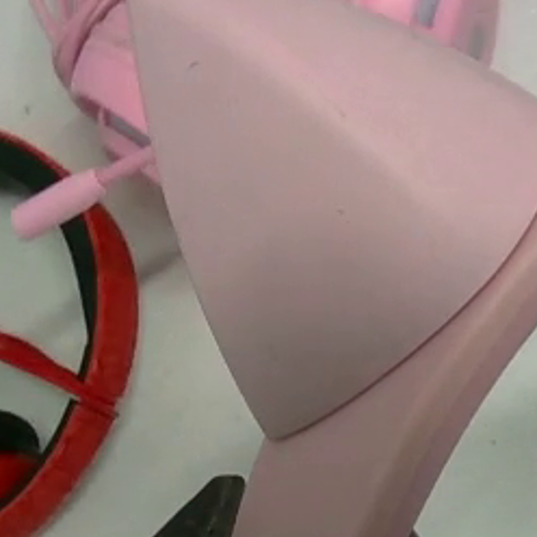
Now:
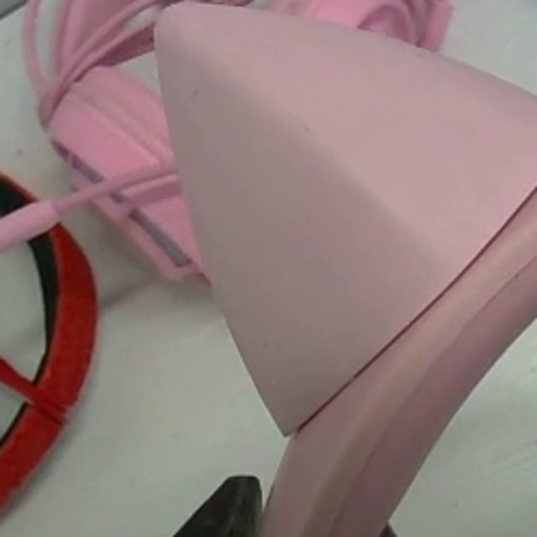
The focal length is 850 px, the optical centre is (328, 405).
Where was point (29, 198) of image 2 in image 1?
[54, 165]
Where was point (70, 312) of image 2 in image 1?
[111, 292]
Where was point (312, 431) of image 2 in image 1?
moved
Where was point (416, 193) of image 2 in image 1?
moved
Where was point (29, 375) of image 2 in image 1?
[71, 367]
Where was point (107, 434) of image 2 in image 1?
[159, 422]
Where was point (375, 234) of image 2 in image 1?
moved
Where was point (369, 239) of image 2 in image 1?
moved
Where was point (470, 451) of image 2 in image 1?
out of view
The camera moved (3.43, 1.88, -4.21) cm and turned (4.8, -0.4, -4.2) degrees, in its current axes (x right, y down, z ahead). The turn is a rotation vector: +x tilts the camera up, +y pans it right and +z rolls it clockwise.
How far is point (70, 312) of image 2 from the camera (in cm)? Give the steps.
Same point in image 1: (111, 292)
Lens distortion: small
With the camera's turn undone = (111, 292) rotated by (-4.8, 0.4, 4.2) degrees = (125, 349)
Disparity in x = 125 - 70 = 55 px
Pixels from centre = 125 - 328 = -203 px
Depth = (focal length * move right - pixels from centre * move ahead) / disparity = (850 * 3.43 - (-203) * (-4.21)) / 55 = (2915.5 - 854.63) / 55 = 2060.87 / 55 = 37.5 cm
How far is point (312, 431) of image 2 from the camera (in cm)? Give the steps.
Same point in image 1: it moved, so can't triangulate
Depth: about 9.6 cm
